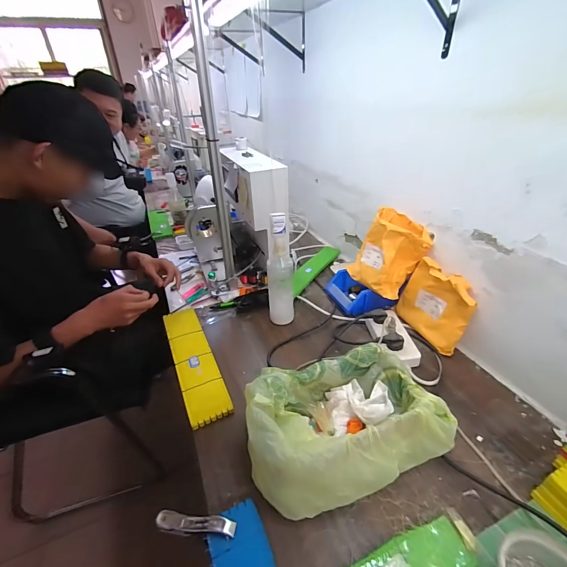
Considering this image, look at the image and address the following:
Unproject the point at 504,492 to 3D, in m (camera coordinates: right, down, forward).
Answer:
(0.323, 0.304, 0.442)

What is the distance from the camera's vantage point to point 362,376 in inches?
21.31

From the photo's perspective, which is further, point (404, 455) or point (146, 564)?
point (146, 564)

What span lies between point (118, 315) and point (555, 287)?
0.82m

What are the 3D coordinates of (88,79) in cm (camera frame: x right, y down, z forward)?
(-76.1, -79.4, 118.1)

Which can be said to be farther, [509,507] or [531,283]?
[531,283]

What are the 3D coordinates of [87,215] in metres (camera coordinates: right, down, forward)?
(-0.849, -0.294, 1.314)

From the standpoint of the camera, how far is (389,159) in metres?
0.77

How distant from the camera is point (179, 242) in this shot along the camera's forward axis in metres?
1.15

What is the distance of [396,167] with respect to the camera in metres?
0.75

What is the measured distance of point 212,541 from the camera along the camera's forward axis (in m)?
0.39

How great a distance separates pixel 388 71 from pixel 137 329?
3.056 feet

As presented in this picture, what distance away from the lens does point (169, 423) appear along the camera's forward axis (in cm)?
99.0

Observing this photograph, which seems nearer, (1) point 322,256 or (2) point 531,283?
(2) point 531,283

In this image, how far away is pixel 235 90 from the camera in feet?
5.49

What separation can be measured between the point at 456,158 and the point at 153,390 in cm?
101.8

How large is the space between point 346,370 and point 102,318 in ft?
1.74

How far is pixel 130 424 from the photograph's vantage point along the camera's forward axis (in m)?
0.92

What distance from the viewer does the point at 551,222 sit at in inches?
18.68

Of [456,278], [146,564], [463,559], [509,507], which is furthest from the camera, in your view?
[146,564]

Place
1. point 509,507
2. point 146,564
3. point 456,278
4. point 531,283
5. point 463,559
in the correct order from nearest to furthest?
point 463,559, point 509,507, point 531,283, point 456,278, point 146,564

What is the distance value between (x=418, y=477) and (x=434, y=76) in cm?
72.2

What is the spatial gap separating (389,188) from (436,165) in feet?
0.50
